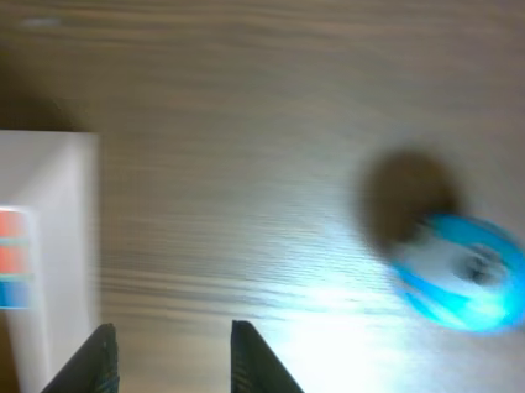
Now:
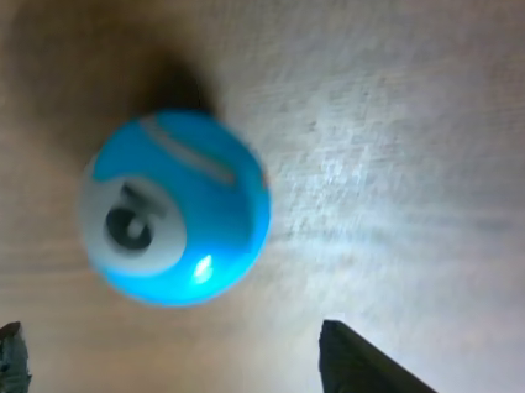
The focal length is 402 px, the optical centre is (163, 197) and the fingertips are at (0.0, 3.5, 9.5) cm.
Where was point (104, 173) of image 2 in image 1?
[455, 237]
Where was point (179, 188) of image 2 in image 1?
[508, 259]
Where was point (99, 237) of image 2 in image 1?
[444, 271]
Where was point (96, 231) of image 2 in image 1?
[439, 267]
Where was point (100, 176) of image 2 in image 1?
[451, 238]
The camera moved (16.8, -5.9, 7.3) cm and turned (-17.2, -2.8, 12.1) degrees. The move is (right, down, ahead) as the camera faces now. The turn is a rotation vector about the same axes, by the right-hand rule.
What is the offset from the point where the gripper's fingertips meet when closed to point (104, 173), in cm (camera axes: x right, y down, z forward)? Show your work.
Same point in image 1: (455, 237)
Lens distortion: small
Corrected for the turn = (455, 237) rotated by (17.2, 2.8, -12.1) degrees = (488, 45)
Disparity in x = 488 − 104 = 384 px
Pixels from centre = 488 − 163 = 325 px
Depth = (focal length × move right − pixels from centre × move ahead) ÷ disparity = (402 × 16.8 − 325 × 7.3) ÷ 384 = (6753.6 − 2372.5) ÷ 384 = 4381.1 ÷ 384 = 11.4 cm
Right of the camera = (x − centre x) × depth ÷ focal length = (104 − 163) × 11.4 ÷ 402 = -1.7 cm
Down from the camera = (y − centre y) × depth ÷ focal length = (173 − 197) × 11.4 ÷ 402 = -0.7 cm
From the fingertips = (right, down, depth) − fingertips = (-1.7, -0.7, 11.4) − (0.0, 3.5, 9.5) = (-1.7, -4.2, 1.9) cm
Would the fingertips close on that exact spot? no
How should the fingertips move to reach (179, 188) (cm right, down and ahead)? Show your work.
Same point in image 1: (508, 259)
Lens distortion: small
Corrected for the turn = (508, 259) rotated by (17.2, 2.8, -12.1) degrees = (546, 56)
Disparity in x = 546 − 179 = 367 px
Pixels from centre = 546 − 163 = 383 px
Depth = (focal length × move right − pixels from centre × move ahead) ÷ disparity = (402 × 16.8 − 383 × 7.3) ÷ 367 = (6753.6 − 2795.9) ÷ 367 = 3957.7 ÷ 367 = 10.8 cm
Right of the camera = (x − centre x) × depth ÷ focal length = (179 − 163) × 10.8 ÷ 402 = 0.4 cm
Down from the camera = (y − centre y) × depth ÷ focal length = (188 − 197) × 10.8 ÷ 402 = -0.2 cm
From the fingertips = (right, down, depth) − fingertips = (0.4, -0.2, 10.8) − (0.0, 3.5, 9.5) = (0.4, -3.7, 1.3) cm
Would the fingertips close on that exact spot? no
